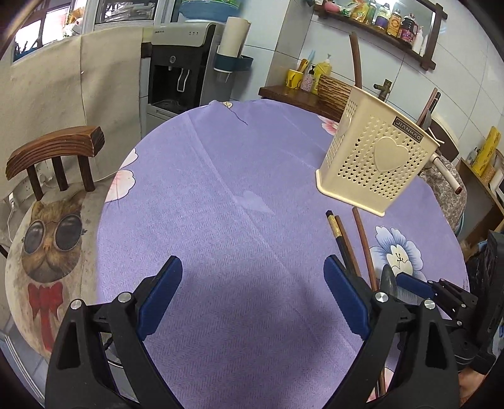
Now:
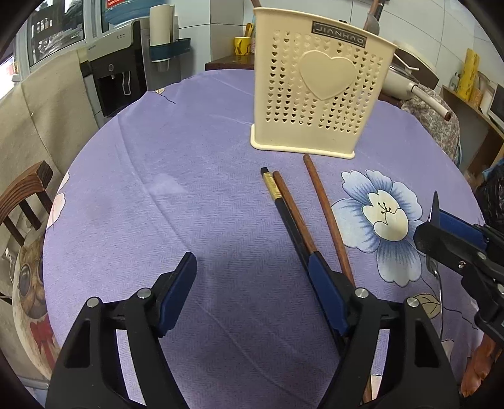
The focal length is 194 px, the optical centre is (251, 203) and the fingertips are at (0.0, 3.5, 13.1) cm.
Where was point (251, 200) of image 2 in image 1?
[321, 233]
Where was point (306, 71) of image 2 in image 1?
[378, 149]
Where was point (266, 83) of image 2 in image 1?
[349, 149]
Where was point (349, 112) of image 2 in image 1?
[393, 183]
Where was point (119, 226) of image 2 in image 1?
[212, 226]
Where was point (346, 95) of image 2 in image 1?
[395, 172]
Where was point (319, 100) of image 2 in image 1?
[377, 171]
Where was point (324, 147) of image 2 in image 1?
[367, 204]
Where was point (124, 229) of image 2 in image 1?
[218, 231]
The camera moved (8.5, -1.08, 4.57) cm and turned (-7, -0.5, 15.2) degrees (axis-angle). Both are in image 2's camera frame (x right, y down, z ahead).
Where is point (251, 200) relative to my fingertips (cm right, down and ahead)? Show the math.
Same point in image 1: (321, 233)
Lens distortion: small
Without the rotation = (321, 233) rotated by (7, 0.5, -15.2) degrees = (325, 190)
Parallax in x = 325 - 251 = 74 px
Pixels from centre = 325 - 251 = 74 px
Depth = (focal length · move right - pixels from centre · move ahead) / parallax = (194 · 8.5 - 74 · 4.57) / 74 = (1649 - 338.18) / 74 = 1310.82 / 74 = 17.7 cm
Right of the camera = (x - centre x) · depth / focal length = (251 - 251) · 17.7 / 194 = 0.0 cm
Down from the camera = (y - centre y) · depth / focal length = (200 - 203) · 17.7 / 194 = -0.3 cm
From the fingertips = (right, down, depth) - fingertips = (0.0, -0.3, 17.7) - (0.0, 3.5, 13.1) = (0.0, -3.8, 4.6) cm
Between the fingers? no
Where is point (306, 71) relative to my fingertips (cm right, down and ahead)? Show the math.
Same point in image 1: (378, 149)
Lens distortion: too large to triangulate
Depth ≈ 14.1 cm
Right of the camera ≈ 5.0 cm
Down from the camera ≈ -12.0 cm
From the fingertips = (right, down, depth) - fingertips = (5.0, -12.0, 14.1) - (0.0, 3.5, 13.1) = (5.0, -15.5, 1.0) cm
Between the fingers? no
